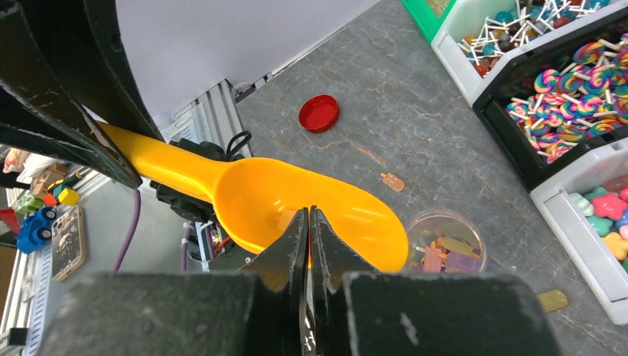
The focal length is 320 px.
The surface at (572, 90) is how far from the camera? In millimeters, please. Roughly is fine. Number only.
328
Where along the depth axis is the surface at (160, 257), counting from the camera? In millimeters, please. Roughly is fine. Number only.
512
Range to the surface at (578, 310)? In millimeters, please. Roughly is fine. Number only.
277
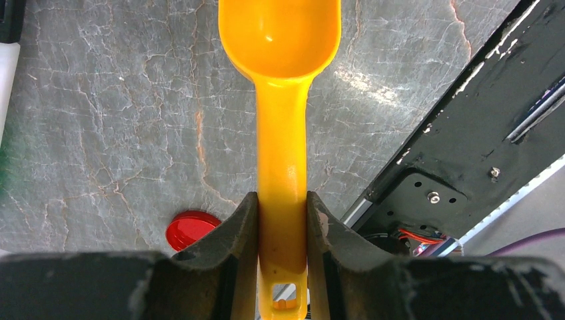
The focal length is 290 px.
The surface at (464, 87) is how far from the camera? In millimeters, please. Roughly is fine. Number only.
215
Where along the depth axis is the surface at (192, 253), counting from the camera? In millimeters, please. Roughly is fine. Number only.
76
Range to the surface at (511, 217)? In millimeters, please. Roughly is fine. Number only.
282
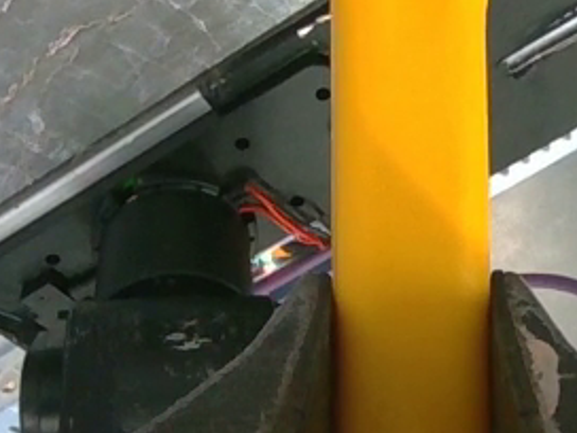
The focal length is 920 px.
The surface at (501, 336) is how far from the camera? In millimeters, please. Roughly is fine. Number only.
113
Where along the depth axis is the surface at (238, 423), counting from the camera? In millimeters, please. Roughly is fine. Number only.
88
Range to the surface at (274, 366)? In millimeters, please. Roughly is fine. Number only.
102
